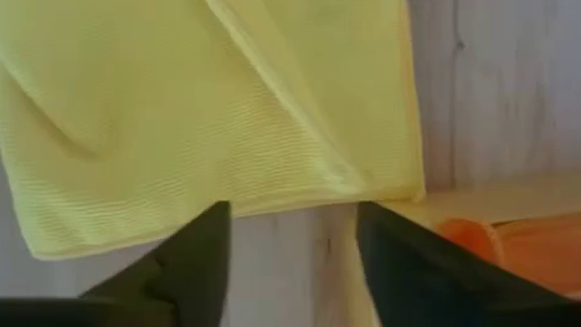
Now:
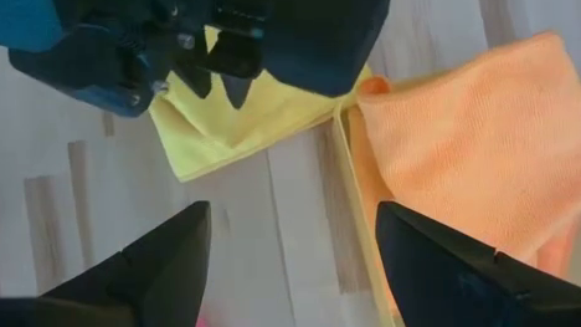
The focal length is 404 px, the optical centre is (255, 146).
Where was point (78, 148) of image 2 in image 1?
out of view
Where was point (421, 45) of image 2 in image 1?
[522, 96]
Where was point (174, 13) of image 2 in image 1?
moved
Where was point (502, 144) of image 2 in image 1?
out of view
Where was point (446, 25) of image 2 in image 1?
[573, 65]
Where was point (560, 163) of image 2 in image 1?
out of view
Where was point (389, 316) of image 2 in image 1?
out of view
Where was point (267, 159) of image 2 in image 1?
hidden
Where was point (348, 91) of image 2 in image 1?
moved
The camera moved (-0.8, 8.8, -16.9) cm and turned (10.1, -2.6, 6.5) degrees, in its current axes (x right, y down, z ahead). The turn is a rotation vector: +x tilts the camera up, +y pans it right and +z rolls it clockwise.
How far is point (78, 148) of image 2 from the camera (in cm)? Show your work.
Same point in image 1: out of view, so can't triangulate
Depth by eye ~ 36.1 cm
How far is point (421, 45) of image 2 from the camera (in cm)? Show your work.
Same point in image 1: (522, 96)
Lens distortion: small
Corrected for the turn = (522, 96) rotated by (-10.1, 2.6, -6.5) degrees = (542, 135)
Disparity in x = 542 - 421 = 121 px
Pixels from centre = 542 - 255 = 287 px
Depth = (focal length * move right - pixels from centre * move ahead) / disparity = (404 * (-0.8) - 287 * (-16.9)) / 121 = (-323.2 - (-4850.3)) / 121 = 4527.1 / 121 = 37.4 cm
